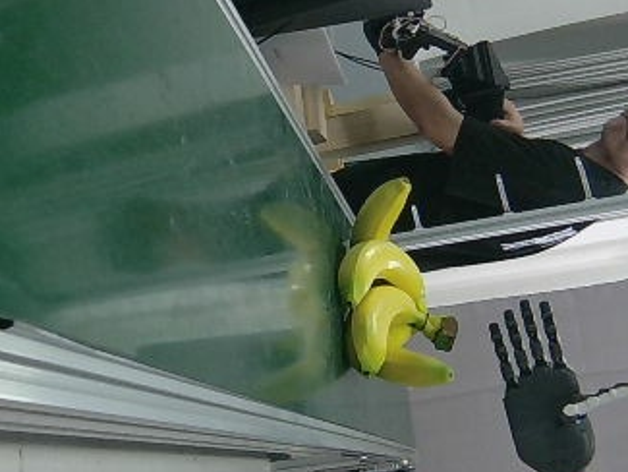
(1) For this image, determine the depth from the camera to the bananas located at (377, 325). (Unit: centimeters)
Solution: Around 103.1 cm
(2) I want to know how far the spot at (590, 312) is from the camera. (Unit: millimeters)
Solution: Around 1671 mm
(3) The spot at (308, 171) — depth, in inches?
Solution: Around 34.8 in
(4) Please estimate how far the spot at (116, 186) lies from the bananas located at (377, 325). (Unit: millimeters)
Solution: Around 720 mm
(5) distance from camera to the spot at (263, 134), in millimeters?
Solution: Around 685 mm
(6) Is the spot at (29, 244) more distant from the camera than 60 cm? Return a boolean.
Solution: False
